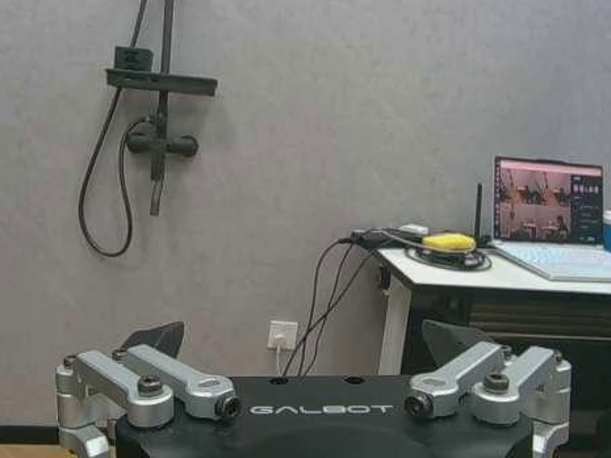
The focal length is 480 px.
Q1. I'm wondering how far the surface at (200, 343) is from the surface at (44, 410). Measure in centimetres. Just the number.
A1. 49

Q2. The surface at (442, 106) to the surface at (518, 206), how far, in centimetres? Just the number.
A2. 33

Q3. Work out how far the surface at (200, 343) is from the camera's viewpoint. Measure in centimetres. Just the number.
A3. 136

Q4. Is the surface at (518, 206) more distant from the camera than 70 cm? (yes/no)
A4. yes

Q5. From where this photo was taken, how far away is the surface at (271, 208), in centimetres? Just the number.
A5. 130

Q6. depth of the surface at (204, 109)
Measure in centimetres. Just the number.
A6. 121

